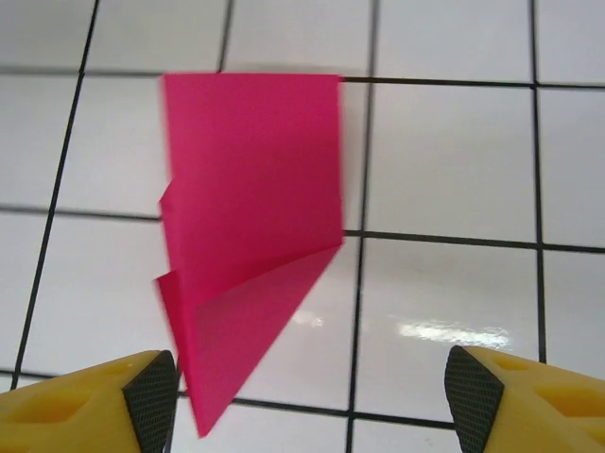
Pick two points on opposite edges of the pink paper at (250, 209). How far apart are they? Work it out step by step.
Real span ≈ 16.2 cm
Edges: (248, 375), (252, 73)
Span in pixels = √((252 - 248)² + (375 - 73)²) = 302 px
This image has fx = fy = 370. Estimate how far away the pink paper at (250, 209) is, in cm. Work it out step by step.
Distance from the camera = focal length · real span / span in pixels = 370 · 16.2 / 302 = 19.8 cm
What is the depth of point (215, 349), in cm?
19.4
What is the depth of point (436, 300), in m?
0.21
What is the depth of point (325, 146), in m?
0.21
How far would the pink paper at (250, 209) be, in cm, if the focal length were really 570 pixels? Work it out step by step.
Distance from the camera = focal length · real span / span in pixels = 570 · 16.2 / 302 = 30.6 cm
